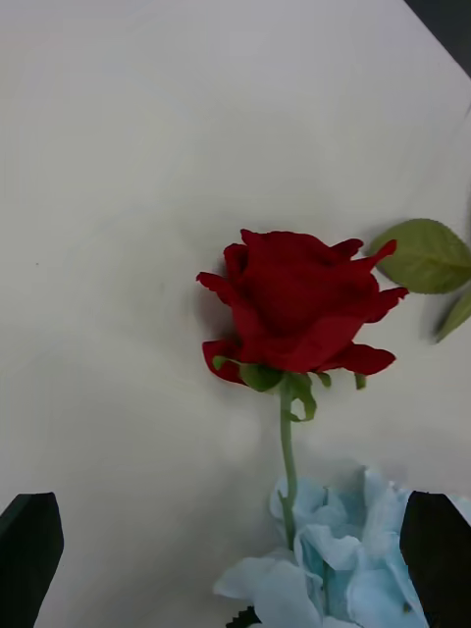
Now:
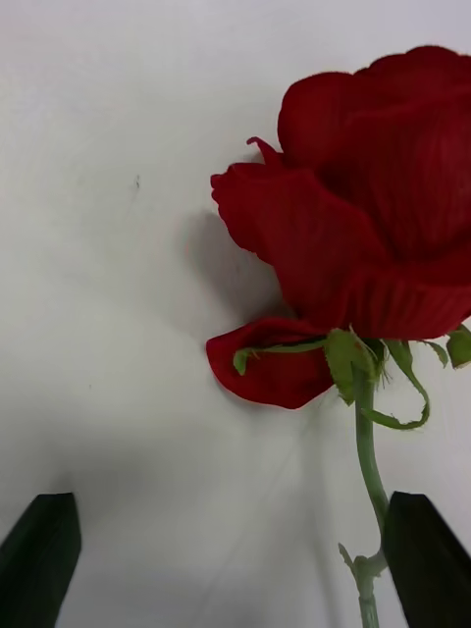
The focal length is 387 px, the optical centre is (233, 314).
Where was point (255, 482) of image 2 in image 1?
[245, 448]
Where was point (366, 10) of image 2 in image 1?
[313, 145]
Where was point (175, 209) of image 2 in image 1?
[188, 293]
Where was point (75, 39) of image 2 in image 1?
[129, 210]
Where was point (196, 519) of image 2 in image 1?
[208, 467]
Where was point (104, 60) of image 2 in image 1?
[145, 217]
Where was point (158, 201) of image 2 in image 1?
[178, 290]
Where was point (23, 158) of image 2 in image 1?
[106, 277]
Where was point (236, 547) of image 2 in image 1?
[234, 486]
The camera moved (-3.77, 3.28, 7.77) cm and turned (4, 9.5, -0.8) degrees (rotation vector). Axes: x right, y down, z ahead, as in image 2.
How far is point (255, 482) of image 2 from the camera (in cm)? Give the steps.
Match in image 1: (245, 448)
Lens distortion: small
With the camera's turn undone = (245, 448) rotated by (-4, -9.5, 0.8) degrees = (178, 480)
Parallax in x = 178 - 255 = -77 px
Pixels from centre = 178 - 233 = -55 px
Depth = (focal length · move right - pixels from centre · move ahead) / parallax = (387 · (-3.77) - (-55) · 7.77) / (-77) = (-1458.99 - (-427.35)) / (-77) = -1031.64 / (-77) = 13.4 cm
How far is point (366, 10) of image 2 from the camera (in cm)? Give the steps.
Match in image 1: (313, 145)
Lens distortion: too large to triangulate
Depth ≈ 13.4 cm
